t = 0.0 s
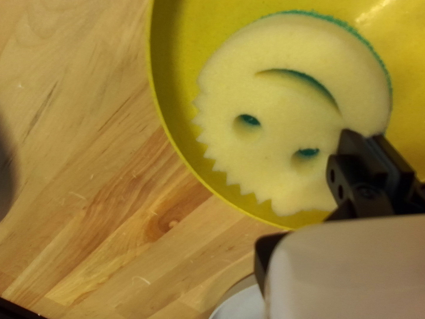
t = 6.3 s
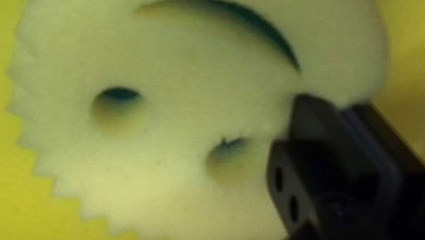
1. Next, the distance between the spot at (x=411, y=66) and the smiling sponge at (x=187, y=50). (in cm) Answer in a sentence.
The 3D distance between the spot at (x=411, y=66) and the smiling sponge at (x=187, y=50) comes to 8.8cm.
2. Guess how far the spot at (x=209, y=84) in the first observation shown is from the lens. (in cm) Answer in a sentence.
The estimated depth of the spot at (x=209, y=84) in the first observation shown from the camera is 14.5cm.
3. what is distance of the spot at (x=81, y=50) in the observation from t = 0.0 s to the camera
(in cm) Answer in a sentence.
Along the camera's viewing axis, the spot at (x=81, y=50) in the observation from t = 0.0 s is 20.5cm out.
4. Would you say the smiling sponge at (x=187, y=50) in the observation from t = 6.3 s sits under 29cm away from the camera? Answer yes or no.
Yes.
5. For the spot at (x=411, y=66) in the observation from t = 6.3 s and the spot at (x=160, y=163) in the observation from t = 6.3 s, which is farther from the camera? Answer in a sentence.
Between the spot at (x=411, y=66) in the observation from t = 6.3 s and the spot at (x=160, y=163) in the observation from t = 6.3 s, the object deeper in the scene is the spot at (x=411, y=66) in the observation from t = 6.3 s.
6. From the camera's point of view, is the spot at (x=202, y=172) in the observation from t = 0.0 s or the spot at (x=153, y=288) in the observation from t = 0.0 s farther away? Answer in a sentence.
Of the spot at (x=153, y=288) in the observation from t = 0.0 s and the spot at (x=202, y=172) in the observation from t = 0.0 s, the one with the larger depth is the spot at (x=153, y=288) in the observation from t = 0.0 s.
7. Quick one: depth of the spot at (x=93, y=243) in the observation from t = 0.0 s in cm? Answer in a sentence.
The depth of the spot at (x=93, y=243) in the observation from t = 0.0 s is 30.8cm.
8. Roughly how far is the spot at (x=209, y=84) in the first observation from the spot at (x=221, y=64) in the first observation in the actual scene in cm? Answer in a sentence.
Going straight from the spot at (x=209, y=84) in the first observation to the spot at (x=221, y=64) in the first observation covers 1.1cm.
